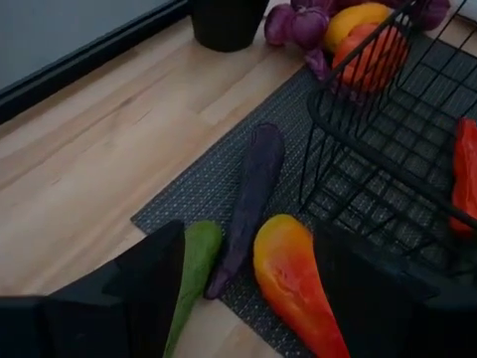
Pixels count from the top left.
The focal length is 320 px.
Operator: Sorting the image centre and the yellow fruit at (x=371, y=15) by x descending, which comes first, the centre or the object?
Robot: the object
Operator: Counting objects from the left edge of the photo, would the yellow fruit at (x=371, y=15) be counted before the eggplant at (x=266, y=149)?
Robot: no
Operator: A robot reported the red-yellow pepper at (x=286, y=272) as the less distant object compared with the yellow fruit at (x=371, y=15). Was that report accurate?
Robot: yes
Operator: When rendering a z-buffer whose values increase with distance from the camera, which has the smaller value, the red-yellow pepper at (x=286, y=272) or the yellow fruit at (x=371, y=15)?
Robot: the red-yellow pepper
